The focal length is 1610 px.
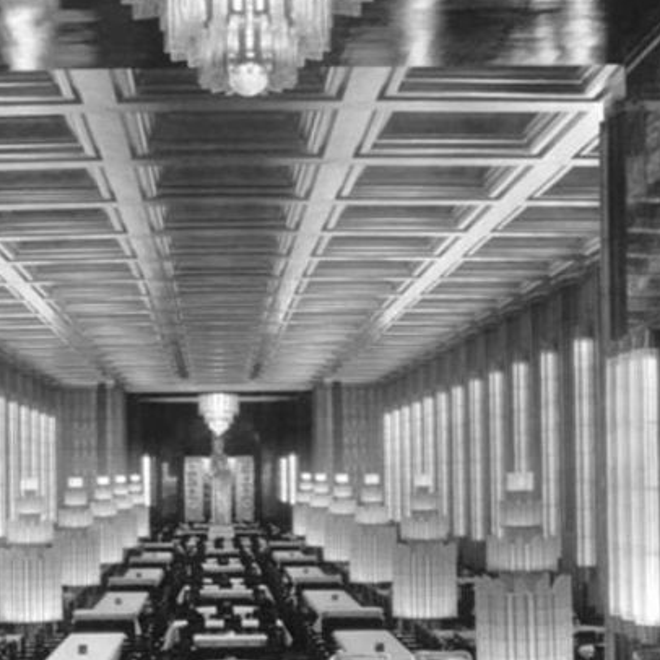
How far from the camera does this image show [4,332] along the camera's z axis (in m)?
31.0

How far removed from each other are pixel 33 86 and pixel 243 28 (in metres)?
7.53

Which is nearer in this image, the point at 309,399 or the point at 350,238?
the point at 350,238

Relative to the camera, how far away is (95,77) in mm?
12369

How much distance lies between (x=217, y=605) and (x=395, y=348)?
9.90m

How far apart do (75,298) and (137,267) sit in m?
3.79

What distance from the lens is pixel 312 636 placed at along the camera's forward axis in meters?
23.1

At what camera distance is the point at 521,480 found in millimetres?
17661

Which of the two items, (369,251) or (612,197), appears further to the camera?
(369,251)

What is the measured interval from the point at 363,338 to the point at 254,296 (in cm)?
754

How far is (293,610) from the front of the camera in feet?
92.6

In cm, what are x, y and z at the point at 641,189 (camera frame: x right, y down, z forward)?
(218, -98, 1148)

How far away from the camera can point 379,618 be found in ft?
78.4

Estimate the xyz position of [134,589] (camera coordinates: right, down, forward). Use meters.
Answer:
(-3.89, 5.15, 31.57)

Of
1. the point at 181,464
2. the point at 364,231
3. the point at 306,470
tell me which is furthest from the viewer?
the point at 181,464

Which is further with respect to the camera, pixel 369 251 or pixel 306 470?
pixel 306 470

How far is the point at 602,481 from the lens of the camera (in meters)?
12.7

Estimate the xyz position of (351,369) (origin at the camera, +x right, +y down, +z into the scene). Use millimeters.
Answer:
(551, 1014, 40796)

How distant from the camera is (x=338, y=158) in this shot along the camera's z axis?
591 inches

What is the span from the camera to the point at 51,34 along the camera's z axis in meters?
10.4

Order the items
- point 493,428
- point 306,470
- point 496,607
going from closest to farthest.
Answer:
point 496,607 < point 493,428 < point 306,470

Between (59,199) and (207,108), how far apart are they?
13.3 feet

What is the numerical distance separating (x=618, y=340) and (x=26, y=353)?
25755 mm
